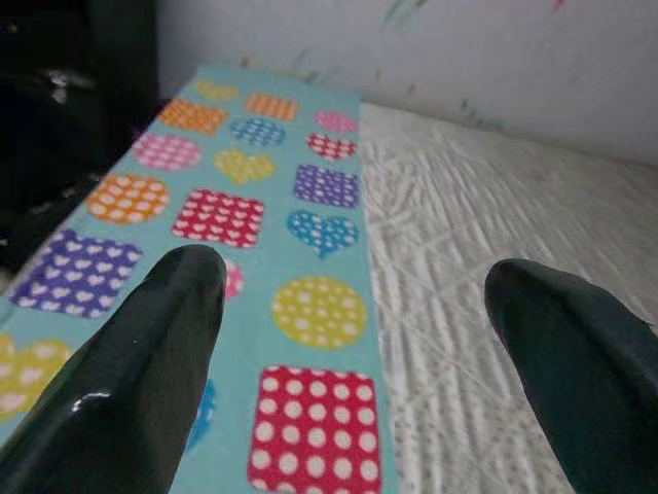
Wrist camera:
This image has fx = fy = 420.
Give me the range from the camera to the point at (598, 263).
85.5 cm

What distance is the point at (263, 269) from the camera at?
63.5 cm

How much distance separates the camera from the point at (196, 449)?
41.0 cm

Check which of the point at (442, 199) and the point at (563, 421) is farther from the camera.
The point at (442, 199)

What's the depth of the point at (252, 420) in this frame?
44.6 cm

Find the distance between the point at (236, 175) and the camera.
81.9 cm

